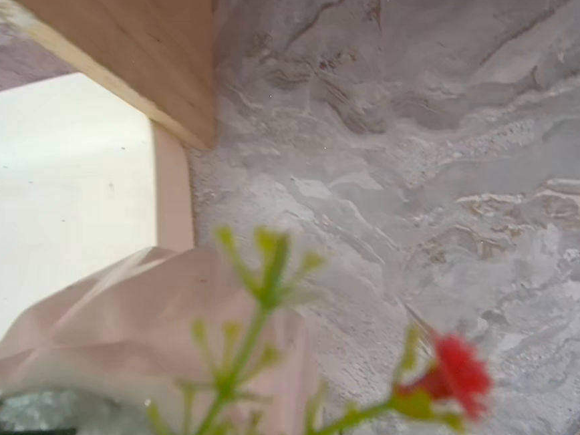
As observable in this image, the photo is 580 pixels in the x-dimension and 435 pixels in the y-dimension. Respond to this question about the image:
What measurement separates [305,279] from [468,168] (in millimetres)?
132

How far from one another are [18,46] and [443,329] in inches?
16.03

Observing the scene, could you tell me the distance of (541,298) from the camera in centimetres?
29.5

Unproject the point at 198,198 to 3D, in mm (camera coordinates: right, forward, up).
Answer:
(-71, 346, 12)

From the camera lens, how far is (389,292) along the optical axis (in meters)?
0.313

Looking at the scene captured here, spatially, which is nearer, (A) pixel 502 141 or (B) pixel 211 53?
(A) pixel 502 141

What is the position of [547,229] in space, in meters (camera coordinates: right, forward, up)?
(0.167, 0.300, -0.009)

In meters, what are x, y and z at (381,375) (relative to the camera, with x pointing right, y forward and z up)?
(0.063, 0.307, -0.103)

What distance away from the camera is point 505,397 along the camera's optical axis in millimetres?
292

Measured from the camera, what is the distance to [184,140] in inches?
12.45

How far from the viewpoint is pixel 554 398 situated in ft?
0.940

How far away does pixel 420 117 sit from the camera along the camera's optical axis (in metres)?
0.323

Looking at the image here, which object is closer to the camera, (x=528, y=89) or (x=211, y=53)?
(x=528, y=89)

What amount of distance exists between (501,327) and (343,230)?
11.9 centimetres

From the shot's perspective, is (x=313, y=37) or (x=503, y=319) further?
(x=313, y=37)

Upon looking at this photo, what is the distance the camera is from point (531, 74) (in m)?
0.313

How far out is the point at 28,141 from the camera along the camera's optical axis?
36.1cm

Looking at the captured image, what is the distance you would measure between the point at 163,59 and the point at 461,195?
20.8 cm

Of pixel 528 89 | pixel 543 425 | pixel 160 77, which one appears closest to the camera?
pixel 160 77

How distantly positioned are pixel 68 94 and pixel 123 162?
0.222ft

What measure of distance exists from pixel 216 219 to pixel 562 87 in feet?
0.820

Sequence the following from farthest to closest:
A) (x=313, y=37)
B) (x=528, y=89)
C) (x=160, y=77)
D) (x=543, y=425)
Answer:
1. (x=313, y=37)
2. (x=528, y=89)
3. (x=543, y=425)
4. (x=160, y=77)

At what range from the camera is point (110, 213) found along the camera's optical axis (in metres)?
0.354
